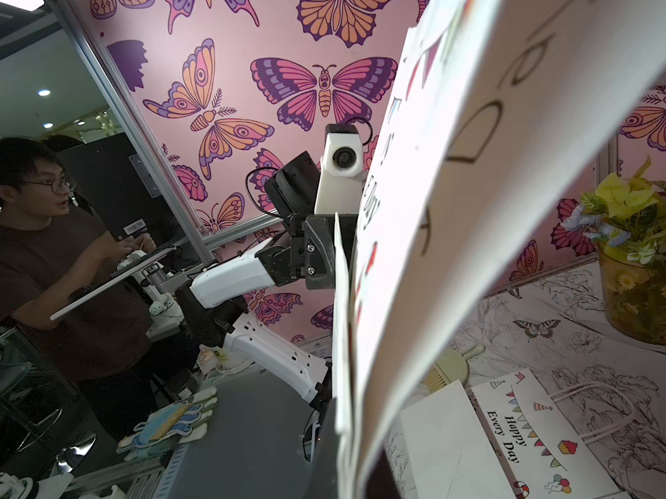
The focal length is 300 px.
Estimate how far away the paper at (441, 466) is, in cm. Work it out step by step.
Physical size ≈ 13.8 cm
Opposite edges: (414, 480), (489, 444)
Apparent size = √((489 - 414)² + (480 - 444)²) = 83 px
Distance = focal length · physical size / apparent size = 300 · 13.8 / 83 = 49.9 cm
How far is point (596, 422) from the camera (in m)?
0.487
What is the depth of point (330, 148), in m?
0.276
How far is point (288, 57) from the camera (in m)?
0.655
